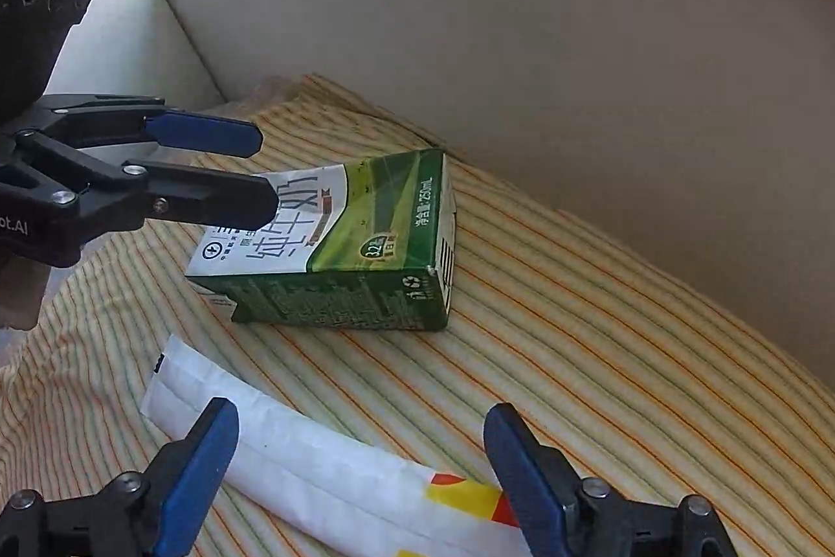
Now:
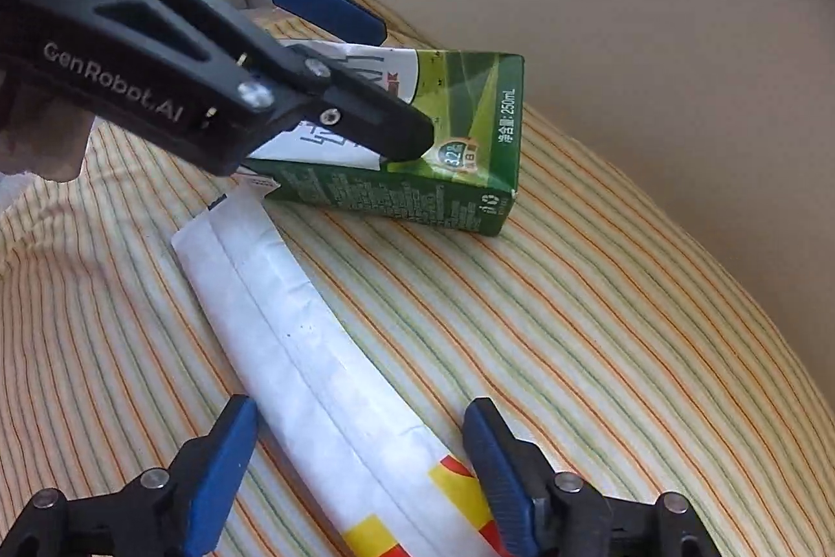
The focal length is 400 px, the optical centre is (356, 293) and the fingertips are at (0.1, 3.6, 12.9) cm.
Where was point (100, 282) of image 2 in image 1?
[109, 411]
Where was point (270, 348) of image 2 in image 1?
[244, 454]
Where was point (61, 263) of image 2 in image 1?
[77, 391]
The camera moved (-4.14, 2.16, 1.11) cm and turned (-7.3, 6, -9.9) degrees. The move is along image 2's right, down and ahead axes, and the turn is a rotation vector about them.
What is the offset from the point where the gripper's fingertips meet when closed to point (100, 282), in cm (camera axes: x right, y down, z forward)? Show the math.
Same point in image 1: (109, 411)
Lens distortion: too large to triangulate
Depth ≈ 16.5 cm
Right of the camera ≈ -12.4 cm
Down from the camera ≈ -0.5 cm
Offset = (right, down, depth) - fingertips = (-12.4, -0.5, 16.5) - (0.1, 3.6, 12.9) = (-12.5, -4.1, 3.6) cm
Between the fingers? no
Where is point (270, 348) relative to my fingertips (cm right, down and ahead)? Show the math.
Same point in image 1: (244, 454)
Lens distortion: too large to triangulate
Depth ≈ 13.0 cm
Right of the camera = (x - centre x) · depth / focal length = (270 - 356) · 13.0 / 400 = -2.8 cm
Down from the camera = (y - centre y) · depth / focal length = (348 - 293) · 13.0 / 400 = 1.8 cm
Offset = (right, down, depth) - fingertips = (-2.8, 1.8, 13.0) - (0.1, 3.6, 12.9) = (-2.9, -1.8, 0.1) cm
Between the fingers? maybe
